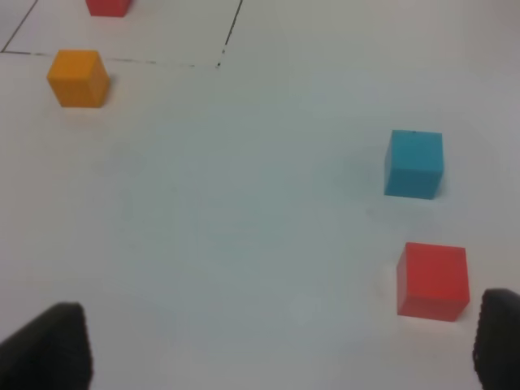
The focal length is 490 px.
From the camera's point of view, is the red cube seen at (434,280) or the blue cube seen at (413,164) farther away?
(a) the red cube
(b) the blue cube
(b)

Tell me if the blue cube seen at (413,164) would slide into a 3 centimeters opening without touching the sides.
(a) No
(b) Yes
(a)

